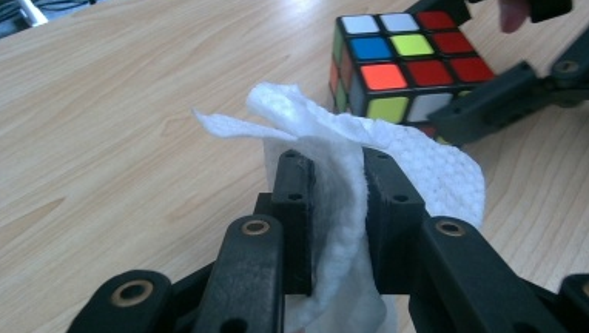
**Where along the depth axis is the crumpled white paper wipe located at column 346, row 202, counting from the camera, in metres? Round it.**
0.08 metres

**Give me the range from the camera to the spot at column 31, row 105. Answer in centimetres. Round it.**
23 centimetres

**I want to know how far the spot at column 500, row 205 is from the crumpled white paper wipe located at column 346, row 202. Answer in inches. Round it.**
5 inches

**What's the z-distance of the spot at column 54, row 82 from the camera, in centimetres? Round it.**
25 centimetres

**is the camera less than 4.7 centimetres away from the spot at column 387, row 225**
no

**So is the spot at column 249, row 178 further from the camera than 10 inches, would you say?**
no

